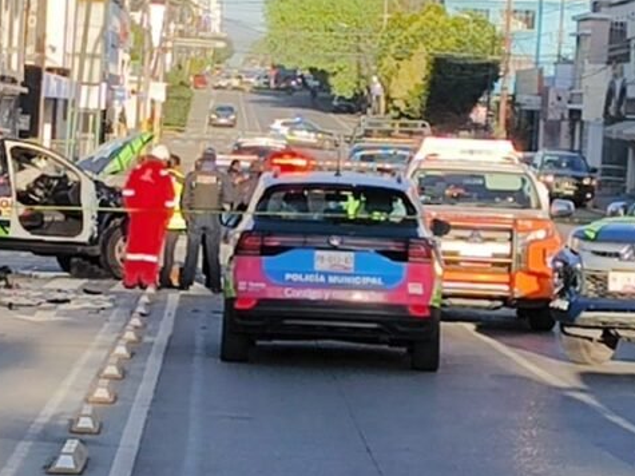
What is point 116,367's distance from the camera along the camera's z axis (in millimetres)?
14712

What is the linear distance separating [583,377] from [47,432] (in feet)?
20.0

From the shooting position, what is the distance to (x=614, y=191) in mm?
74288

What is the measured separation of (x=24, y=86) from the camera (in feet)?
192

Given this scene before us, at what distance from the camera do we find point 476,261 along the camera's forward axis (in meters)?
19.3

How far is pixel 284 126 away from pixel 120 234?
120 feet

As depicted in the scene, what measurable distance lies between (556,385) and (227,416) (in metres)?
3.76

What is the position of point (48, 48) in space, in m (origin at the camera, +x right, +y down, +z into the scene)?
(-9.11, -6.41, 62.91)

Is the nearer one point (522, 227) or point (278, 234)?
point (278, 234)

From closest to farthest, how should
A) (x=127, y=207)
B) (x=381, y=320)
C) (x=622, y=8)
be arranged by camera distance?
(x=381, y=320) → (x=127, y=207) → (x=622, y=8)

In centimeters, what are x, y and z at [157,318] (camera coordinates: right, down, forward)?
(-168, 85, 1954)

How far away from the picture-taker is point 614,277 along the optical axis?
52.0 ft

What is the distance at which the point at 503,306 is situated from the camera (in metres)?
20.7

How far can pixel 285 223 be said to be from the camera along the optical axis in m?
15.5

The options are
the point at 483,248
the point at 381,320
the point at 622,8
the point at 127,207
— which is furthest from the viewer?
the point at 622,8

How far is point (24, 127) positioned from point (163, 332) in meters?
40.6

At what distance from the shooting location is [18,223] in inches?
944

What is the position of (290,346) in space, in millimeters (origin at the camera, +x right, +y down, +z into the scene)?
(-250, 1018, 17442)

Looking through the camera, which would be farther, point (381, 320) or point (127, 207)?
point (127, 207)

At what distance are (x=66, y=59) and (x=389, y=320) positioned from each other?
54682 millimetres

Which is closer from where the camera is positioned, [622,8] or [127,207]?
[127,207]

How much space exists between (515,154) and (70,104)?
37.5m

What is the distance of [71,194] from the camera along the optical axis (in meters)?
24.3
